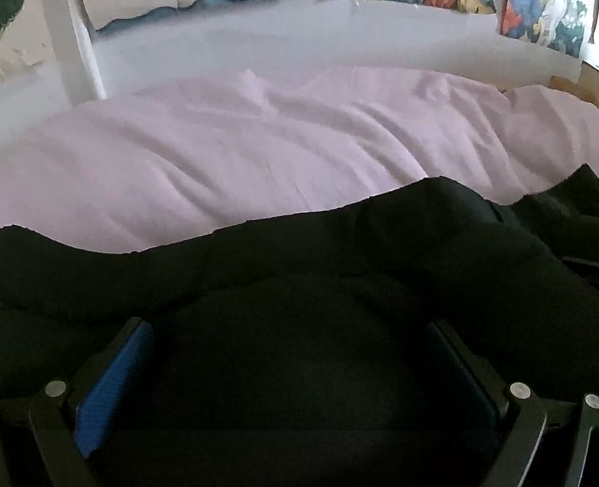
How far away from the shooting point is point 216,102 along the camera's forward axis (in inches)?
9.00

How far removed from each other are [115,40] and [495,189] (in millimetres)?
410

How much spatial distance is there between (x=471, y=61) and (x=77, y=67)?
526 mm

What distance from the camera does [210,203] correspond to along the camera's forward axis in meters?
0.162

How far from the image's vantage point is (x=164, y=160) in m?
0.172

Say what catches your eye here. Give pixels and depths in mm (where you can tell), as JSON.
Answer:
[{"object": "pale pink bed sheet", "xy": [231, 155], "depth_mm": 185}, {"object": "black padded jacket", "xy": [334, 253]}, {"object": "white wall", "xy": [214, 39], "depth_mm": 282}]

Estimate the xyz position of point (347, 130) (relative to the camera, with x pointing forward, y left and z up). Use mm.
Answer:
(226, -37, 86)

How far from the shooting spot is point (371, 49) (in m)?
0.328

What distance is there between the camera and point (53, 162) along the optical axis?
0.163 m

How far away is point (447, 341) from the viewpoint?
0.098 metres

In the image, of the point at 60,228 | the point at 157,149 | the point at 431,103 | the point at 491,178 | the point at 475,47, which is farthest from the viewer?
the point at 475,47

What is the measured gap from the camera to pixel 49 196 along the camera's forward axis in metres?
0.145

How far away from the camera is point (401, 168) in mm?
211

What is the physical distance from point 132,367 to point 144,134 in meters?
0.158

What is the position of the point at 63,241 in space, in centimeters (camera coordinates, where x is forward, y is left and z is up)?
(12.9, 12.2, 0.0)

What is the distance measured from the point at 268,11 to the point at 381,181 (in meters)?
0.236

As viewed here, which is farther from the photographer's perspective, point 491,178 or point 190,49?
point 190,49
